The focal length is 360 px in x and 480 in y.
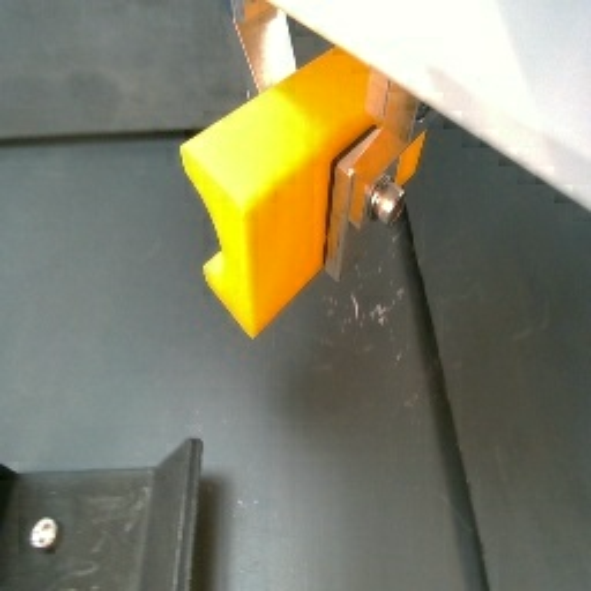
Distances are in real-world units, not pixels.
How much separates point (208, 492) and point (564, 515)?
0.492ft

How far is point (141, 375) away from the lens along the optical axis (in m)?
0.208

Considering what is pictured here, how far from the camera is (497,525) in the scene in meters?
0.150

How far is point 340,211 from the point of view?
0.403ft

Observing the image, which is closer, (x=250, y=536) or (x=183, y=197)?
(x=250, y=536)

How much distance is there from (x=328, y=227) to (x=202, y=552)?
0.126m

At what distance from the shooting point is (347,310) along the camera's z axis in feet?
0.726

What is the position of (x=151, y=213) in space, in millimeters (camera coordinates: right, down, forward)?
(-101, -47, 266)

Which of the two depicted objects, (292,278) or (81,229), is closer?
(292,278)

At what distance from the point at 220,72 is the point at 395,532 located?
26.8 cm

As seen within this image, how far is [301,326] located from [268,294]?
95 mm

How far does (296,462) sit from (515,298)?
0.122 m

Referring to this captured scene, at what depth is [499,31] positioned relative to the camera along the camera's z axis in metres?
0.062

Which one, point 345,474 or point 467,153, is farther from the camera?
point 467,153

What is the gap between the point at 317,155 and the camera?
110 mm

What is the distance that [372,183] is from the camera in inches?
4.54

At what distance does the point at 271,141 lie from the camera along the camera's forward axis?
0.109 m

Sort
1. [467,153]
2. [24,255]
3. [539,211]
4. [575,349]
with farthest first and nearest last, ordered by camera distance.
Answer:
[24,255]
[467,153]
[539,211]
[575,349]

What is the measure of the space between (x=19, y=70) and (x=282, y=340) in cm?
27.9

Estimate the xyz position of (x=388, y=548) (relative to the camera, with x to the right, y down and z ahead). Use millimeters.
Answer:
(46, 86, 163)

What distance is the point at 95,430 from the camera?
0.638 ft

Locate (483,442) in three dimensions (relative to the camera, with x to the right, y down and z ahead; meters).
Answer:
(0.089, 0.049, 0.164)

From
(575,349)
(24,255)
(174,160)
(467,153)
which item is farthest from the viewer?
(174,160)
